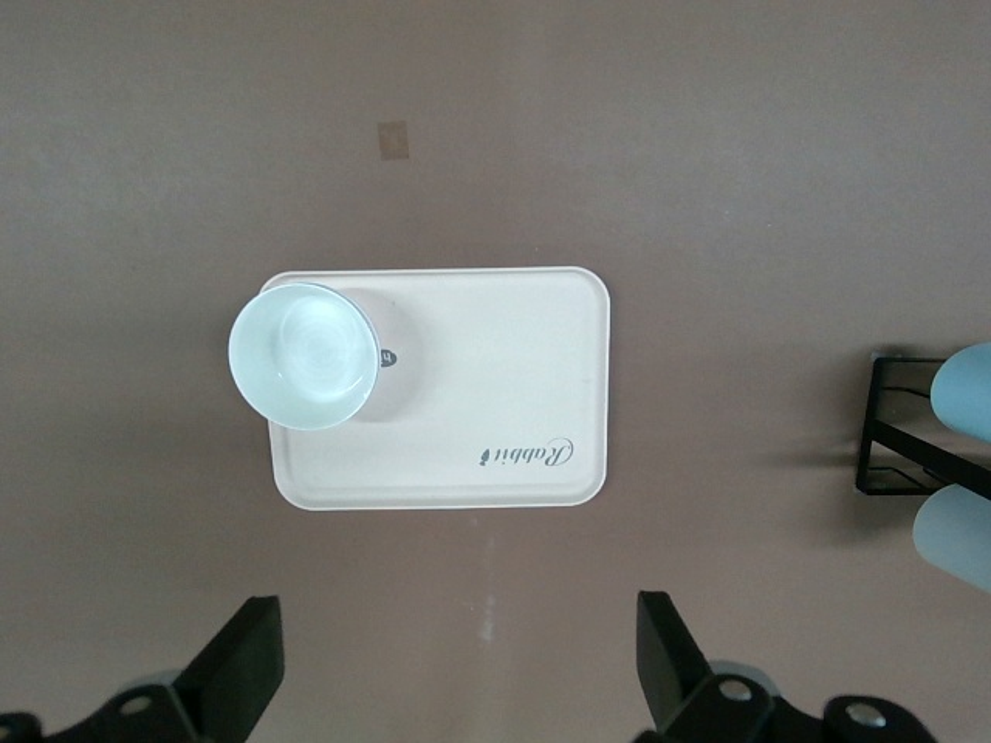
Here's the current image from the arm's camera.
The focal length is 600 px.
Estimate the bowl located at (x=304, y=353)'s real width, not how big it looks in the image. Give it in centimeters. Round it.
Around 12cm across.

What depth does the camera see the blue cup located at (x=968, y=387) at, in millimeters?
It's about 448mm away.

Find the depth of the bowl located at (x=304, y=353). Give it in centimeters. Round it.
The camera is 52cm from the bowl located at (x=304, y=353).

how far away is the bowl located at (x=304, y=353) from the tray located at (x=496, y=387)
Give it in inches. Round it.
Roughly 7in.

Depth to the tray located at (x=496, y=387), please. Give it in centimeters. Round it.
Depth: 55cm.

